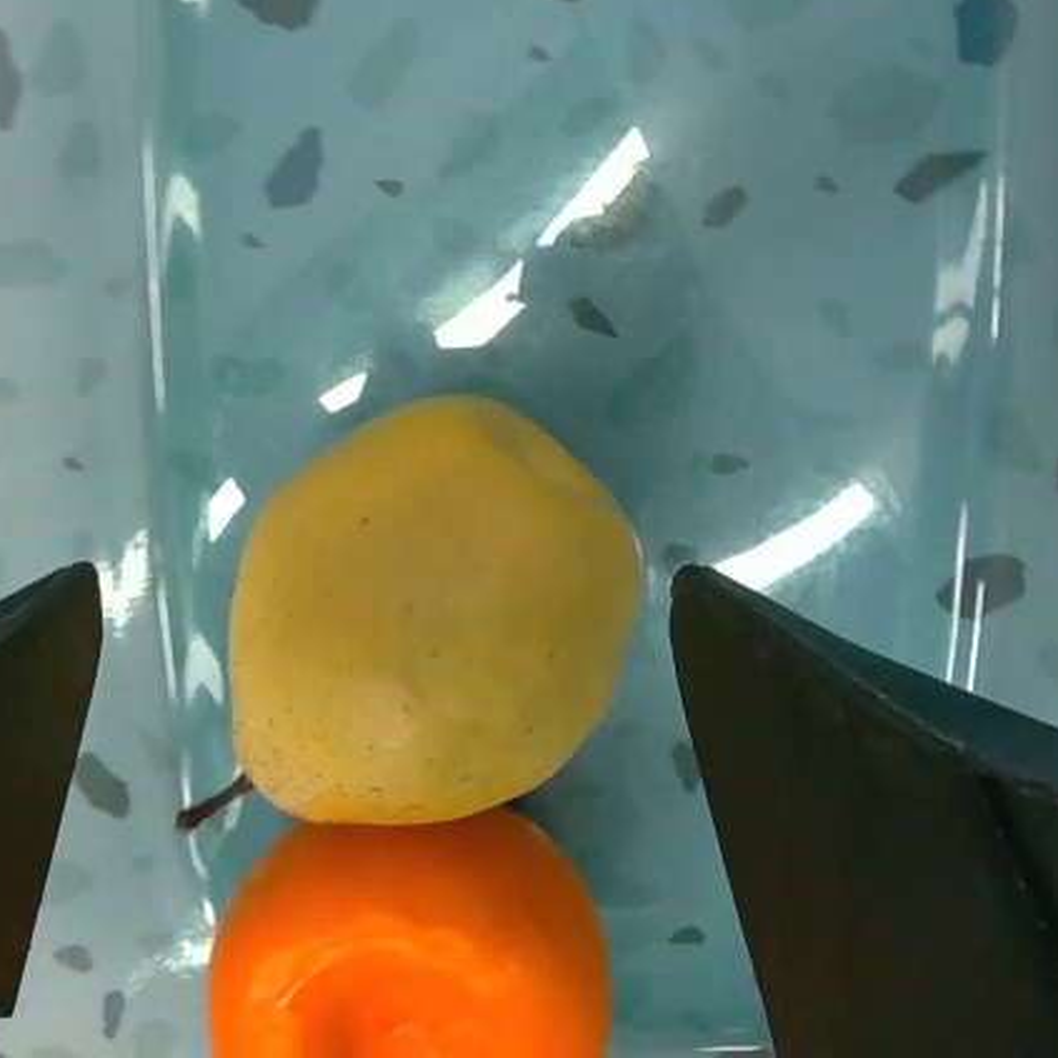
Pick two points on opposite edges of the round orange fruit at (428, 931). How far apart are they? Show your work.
True size ≈ 7.9 cm
Opposite edges: (218, 931), (601, 931)
Apparent size = 601 - 218 = 383 px
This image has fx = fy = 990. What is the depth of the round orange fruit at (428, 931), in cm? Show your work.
Distance from the camera = focal length · true size / apparent size = 990 · 7.9 / 383 = 20.4 cm
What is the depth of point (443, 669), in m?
0.161
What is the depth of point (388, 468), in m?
0.168
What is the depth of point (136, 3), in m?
0.221
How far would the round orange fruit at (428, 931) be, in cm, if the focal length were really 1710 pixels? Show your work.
Distance from the camera = focal length · true size / apparent size = 1710 · 7.9 / 383 = 35.3 cm
